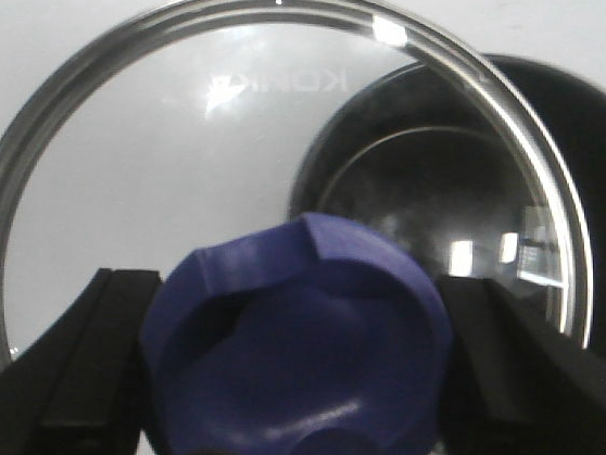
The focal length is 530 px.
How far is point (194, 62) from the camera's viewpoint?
0.316 meters

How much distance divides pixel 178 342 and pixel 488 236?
0.243m

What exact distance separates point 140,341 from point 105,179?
245 mm

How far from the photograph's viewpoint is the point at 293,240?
0.086 meters

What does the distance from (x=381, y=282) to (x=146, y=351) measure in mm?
41

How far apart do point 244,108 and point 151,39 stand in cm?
16.9

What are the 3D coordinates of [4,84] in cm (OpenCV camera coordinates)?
(-18.1, -8.7, 31.7)

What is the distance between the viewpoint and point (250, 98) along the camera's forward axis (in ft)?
1.031

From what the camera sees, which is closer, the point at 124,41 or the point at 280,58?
the point at 124,41

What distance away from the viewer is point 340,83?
0.314 meters

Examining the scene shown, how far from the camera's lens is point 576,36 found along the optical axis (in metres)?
0.312

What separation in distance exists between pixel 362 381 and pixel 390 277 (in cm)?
2.0

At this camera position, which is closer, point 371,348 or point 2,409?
point 2,409

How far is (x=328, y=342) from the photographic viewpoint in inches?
3.65

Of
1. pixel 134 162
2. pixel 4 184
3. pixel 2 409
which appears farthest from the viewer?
pixel 134 162

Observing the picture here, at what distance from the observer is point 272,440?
3.55 inches

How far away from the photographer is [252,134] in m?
0.313

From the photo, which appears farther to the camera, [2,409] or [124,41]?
[124,41]

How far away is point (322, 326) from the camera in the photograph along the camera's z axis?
92mm

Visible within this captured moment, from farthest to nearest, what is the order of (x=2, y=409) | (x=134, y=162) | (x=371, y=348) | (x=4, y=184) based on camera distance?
1. (x=134, y=162)
2. (x=4, y=184)
3. (x=371, y=348)
4. (x=2, y=409)

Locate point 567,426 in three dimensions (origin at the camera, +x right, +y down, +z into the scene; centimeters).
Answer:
(3.6, 2.7, 7.7)

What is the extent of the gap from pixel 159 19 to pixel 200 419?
0.351ft

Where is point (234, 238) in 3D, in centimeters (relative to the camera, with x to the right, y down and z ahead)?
(-4.0, 0.6, 31.0)
